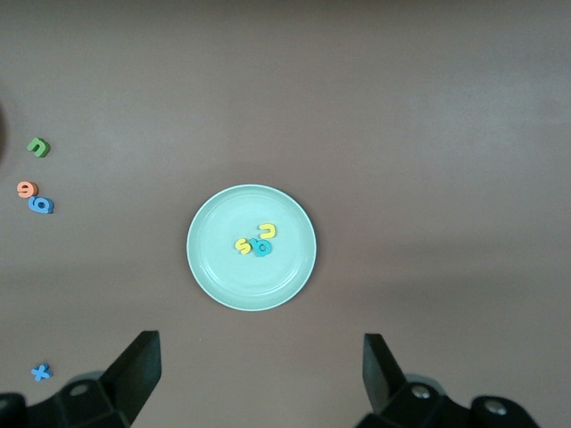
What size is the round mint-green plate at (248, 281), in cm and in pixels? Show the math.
Actual size ~ 20.0 cm
Edges: (186, 247), (316, 247)
Size in pixels = 316 - 186 = 130 px
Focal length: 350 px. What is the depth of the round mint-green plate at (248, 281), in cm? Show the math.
Distance from the camera = focal length * actual size / size in pixels = 350 * 20.0 / 130 = 53.8 cm
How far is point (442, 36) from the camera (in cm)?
52.3
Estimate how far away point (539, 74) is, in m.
0.529
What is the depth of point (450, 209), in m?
0.551
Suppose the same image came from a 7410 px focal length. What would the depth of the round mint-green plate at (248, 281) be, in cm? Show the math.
Distance from the camera = focal length * actual size / size in pixels = 7410 * 20.0 / 130 = 1140.0 cm
